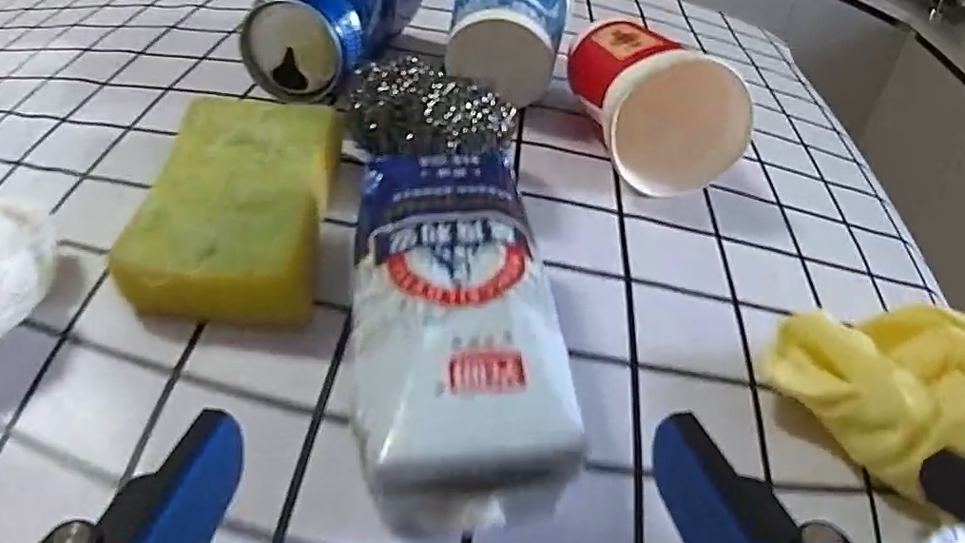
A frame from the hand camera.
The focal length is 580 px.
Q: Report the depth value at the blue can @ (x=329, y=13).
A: It's roughly 23.2 cm from the lens.
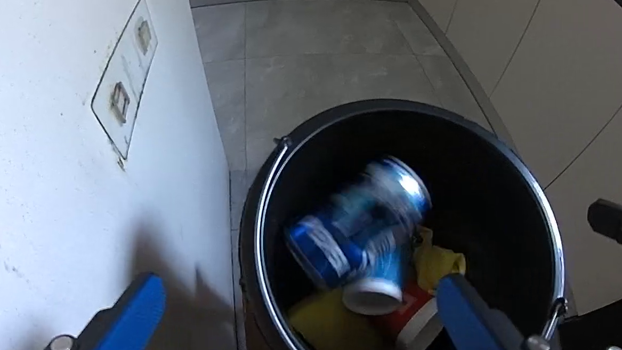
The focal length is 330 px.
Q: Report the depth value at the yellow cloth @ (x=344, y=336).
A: It's roughly 28.1 cm from the lens.
